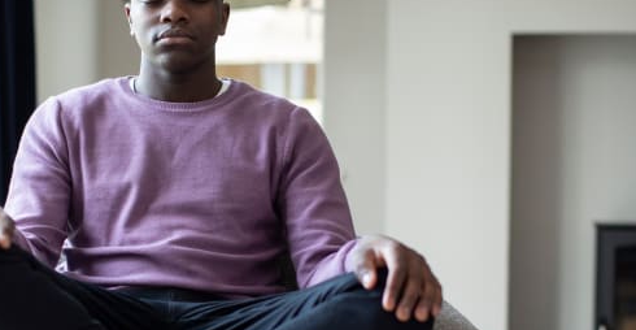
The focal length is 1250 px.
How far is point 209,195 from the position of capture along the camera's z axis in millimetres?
2077

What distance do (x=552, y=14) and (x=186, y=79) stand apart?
7.37 feet

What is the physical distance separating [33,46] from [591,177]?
6.50ft

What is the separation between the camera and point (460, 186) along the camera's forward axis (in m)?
4.22

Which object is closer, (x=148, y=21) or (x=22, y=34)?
(x=148, y=21)

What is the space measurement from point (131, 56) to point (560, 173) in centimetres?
159

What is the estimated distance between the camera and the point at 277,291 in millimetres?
2102

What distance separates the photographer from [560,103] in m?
4.43

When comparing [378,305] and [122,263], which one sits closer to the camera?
[378,305]

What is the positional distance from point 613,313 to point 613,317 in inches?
0.6

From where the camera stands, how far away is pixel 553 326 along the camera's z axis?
4.48m

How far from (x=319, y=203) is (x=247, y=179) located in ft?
0.42

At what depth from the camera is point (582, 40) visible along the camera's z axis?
444 cm

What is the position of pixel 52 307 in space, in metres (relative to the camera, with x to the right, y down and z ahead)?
(-0.34, 0.18, 1.60)

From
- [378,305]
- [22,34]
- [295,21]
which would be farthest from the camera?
[295,21]

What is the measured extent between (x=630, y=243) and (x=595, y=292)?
0.23 m

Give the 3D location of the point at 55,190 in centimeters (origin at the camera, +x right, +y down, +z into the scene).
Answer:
(-44, 4, 208)

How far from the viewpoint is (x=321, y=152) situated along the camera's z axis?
2.18 meters

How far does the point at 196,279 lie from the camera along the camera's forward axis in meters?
2.01

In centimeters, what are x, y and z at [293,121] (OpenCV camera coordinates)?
(-4, -8, 218)

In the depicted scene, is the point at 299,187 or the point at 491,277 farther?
the point at 491,277

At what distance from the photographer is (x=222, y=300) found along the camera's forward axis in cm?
197

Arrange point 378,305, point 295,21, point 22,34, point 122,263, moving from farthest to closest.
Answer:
point 295,21 > point 22,34 > point 122,263 > point 378,305
